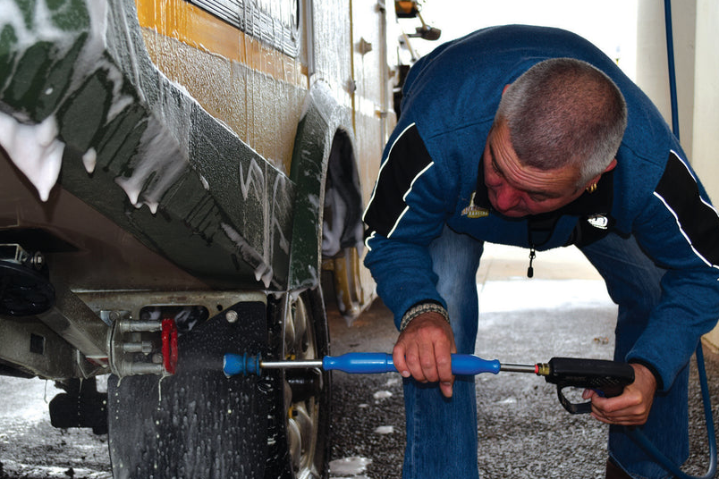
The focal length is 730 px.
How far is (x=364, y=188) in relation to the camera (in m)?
3.16

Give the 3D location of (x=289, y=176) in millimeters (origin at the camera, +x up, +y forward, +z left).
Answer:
(159, 1829, 177)

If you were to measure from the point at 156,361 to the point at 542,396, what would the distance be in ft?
7.37

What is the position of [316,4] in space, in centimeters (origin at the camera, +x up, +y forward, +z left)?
(71, 219, 13)

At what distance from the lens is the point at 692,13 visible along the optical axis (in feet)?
15.6

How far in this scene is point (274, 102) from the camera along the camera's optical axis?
5.80ft

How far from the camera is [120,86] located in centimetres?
91

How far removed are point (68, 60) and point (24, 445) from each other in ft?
7.84

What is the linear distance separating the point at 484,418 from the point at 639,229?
5.00 ft

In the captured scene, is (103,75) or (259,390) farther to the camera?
(259,390)

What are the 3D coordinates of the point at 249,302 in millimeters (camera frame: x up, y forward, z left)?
(-147, 1684, 255)

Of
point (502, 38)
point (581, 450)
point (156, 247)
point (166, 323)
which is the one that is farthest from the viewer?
point (581, 450)

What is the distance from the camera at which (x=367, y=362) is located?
1.60m

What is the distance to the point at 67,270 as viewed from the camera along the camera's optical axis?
1598mm

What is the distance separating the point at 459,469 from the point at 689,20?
4.01m

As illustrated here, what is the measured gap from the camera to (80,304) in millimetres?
1462

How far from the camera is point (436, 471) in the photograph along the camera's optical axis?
1851mm

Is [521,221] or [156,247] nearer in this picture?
[156,247]

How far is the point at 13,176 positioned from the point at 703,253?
1508mm

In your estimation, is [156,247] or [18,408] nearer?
[156,247]

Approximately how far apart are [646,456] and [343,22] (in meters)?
1.80

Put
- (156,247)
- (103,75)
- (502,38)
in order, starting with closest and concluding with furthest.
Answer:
(103,75) → (156,247) → (502,38)

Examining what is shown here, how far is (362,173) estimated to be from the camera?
10.0ft
